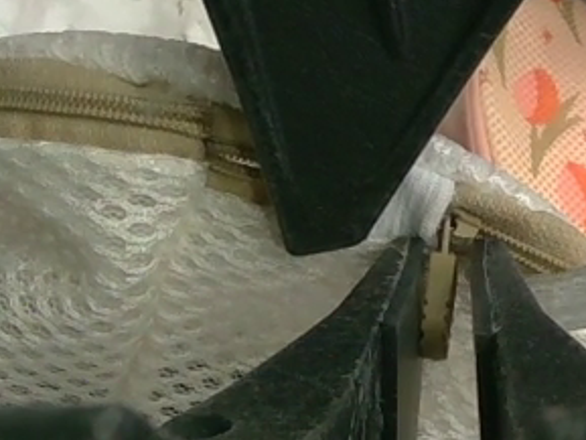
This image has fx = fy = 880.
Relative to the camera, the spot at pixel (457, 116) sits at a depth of 0.348 m.
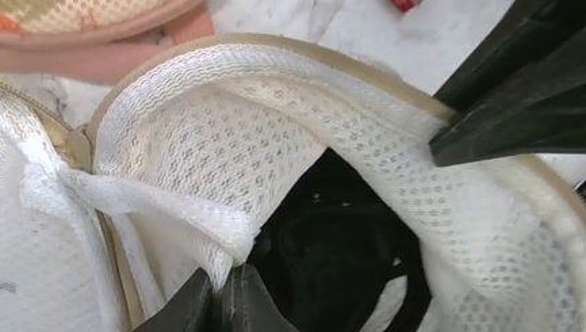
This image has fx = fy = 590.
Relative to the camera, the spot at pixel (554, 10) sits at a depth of 0.157 m.
